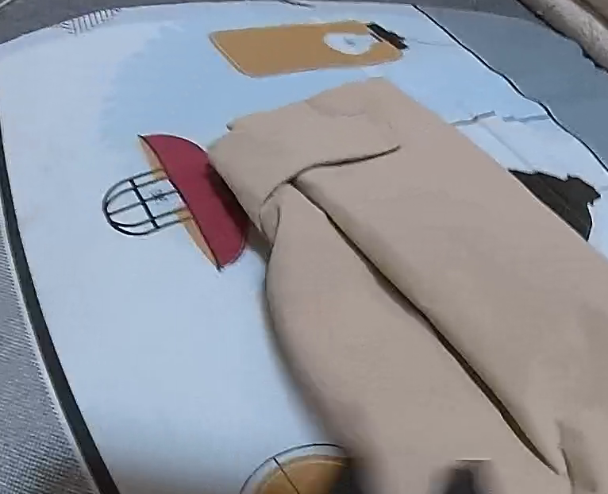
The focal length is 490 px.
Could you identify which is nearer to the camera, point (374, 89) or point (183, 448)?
point (183, 448)

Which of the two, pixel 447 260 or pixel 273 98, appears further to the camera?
pixel 273 98

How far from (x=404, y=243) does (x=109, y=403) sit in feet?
0.329

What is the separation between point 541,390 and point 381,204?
82mm

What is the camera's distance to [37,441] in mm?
105

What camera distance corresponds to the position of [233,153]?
0.179 m

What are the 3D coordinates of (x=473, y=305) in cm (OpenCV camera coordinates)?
(5.1, 1.7, 14.1)

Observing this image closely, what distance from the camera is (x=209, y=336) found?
13.4 cm

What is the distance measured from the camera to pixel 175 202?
0.166 meters

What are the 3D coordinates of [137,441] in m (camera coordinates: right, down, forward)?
(-0.043, 0.045, 0.110)

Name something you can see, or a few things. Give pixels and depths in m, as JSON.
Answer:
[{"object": "printed pale blue sheet", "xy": [117, 253], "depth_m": 0.147}]

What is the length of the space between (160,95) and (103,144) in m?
0.040

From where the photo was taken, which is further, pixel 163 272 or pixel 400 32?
pixel 400 32

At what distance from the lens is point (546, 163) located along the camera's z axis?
240 mm

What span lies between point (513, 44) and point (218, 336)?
36.4 centimetres

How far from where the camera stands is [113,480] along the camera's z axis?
0.102 metres

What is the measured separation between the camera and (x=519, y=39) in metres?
0.385

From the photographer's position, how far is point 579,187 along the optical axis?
23.2 centimetres
